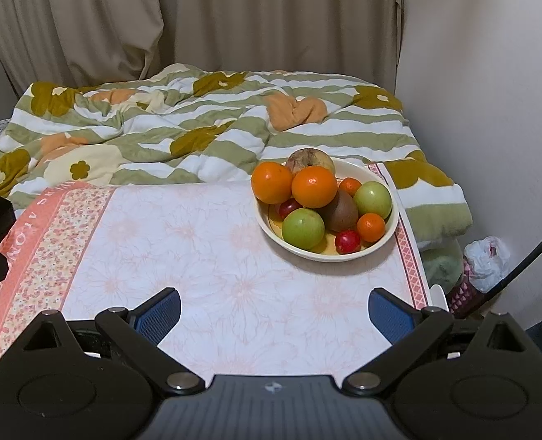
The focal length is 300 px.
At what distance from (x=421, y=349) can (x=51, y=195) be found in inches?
24.65

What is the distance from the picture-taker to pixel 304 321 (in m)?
0.331

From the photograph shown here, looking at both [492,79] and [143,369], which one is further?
[492,79]

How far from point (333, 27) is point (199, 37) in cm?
64.6

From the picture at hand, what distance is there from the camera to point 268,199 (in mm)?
398

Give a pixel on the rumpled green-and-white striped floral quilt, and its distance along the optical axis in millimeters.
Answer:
(206,129), 942 millimeters

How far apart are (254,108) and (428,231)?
0.645m

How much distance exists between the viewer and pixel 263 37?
4.267 ft

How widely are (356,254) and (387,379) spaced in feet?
0.984

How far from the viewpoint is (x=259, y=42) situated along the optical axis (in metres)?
1.321

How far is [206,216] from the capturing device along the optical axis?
444 millimetres

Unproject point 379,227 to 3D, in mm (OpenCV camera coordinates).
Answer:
(135, 9, 372)

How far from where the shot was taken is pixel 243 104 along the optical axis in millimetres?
1041

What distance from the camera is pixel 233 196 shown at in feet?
1.553

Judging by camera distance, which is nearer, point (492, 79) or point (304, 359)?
point (304, 359)

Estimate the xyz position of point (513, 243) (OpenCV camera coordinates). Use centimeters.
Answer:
(64.1, 6.3, 63.1)

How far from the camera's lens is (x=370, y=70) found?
139.7cm

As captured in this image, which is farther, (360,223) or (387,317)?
(360,223)

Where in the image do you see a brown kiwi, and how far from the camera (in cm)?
(340, 212), 38.8 cm
